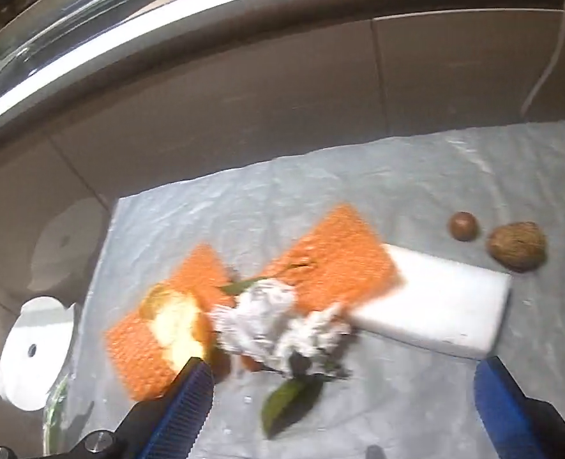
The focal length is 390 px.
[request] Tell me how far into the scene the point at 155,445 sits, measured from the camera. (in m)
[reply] 0.078 metres
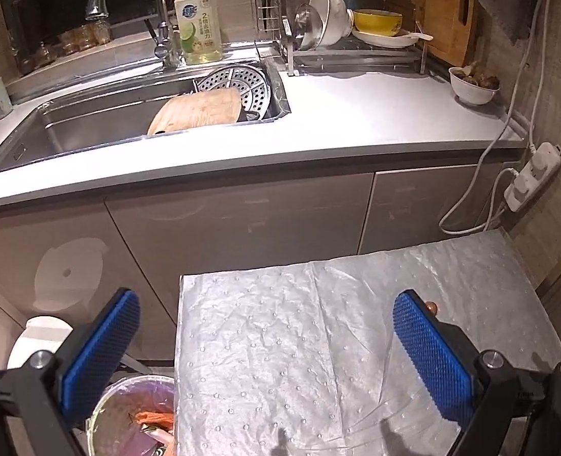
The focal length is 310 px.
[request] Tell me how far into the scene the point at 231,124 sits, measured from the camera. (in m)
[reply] 0.497 metres
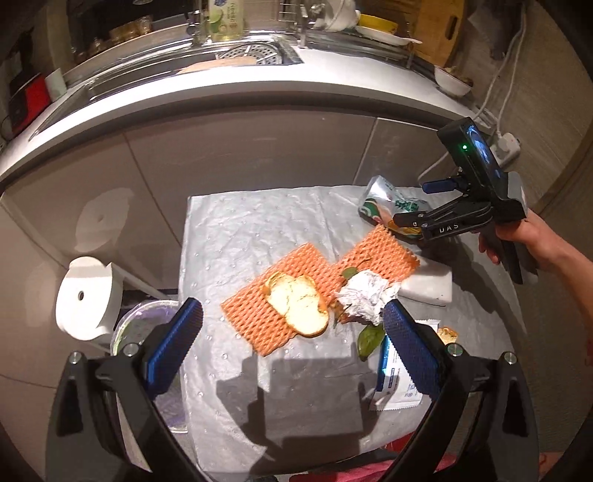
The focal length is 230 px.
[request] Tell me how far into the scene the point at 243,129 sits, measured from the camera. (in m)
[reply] 0.341 metres
